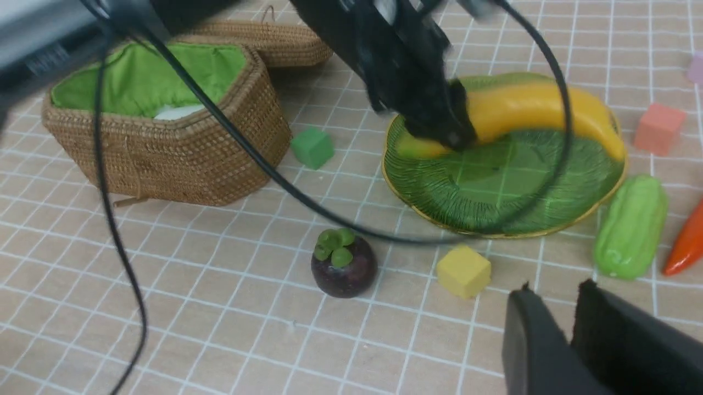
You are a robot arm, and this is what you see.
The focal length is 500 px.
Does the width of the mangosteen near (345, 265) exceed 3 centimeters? yes
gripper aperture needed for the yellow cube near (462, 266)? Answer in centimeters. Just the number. 4.6
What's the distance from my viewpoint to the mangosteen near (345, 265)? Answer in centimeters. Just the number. 45.3
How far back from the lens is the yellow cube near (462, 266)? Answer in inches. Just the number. 17.6
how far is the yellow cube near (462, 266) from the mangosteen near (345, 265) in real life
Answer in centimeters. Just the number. 10.6
